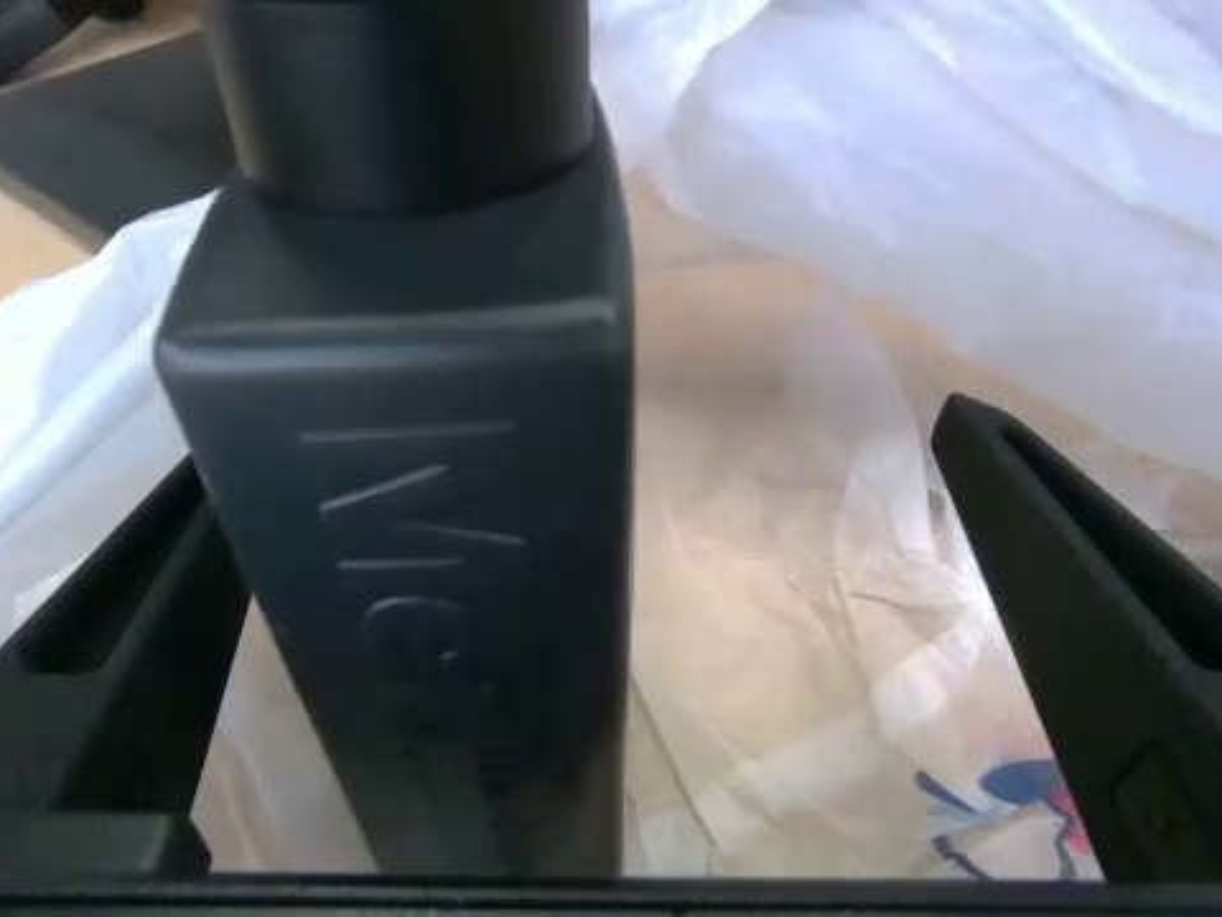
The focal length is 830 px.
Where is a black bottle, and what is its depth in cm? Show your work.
Position in the image: (398, 329)
Edges: (189, 438), (630, 438)
Size in pixels = 630 - 189 = 441 px
Actual size ≈ 3.0 cm
Depth = focal length * actual size / size in pixels = 830 * 3.0 / 441 = 5.6 cm
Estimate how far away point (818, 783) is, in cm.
12.7
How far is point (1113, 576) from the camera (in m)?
0.086
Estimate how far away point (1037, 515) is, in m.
0.097
